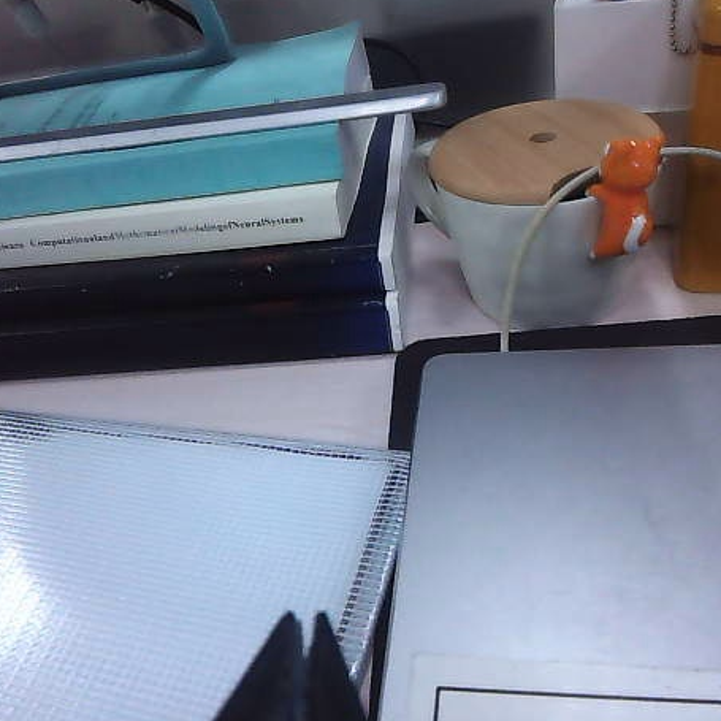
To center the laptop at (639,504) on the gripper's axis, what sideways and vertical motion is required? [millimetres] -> 90mm to the right, 83mm down
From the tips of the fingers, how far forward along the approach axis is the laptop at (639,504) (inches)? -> 4.3in
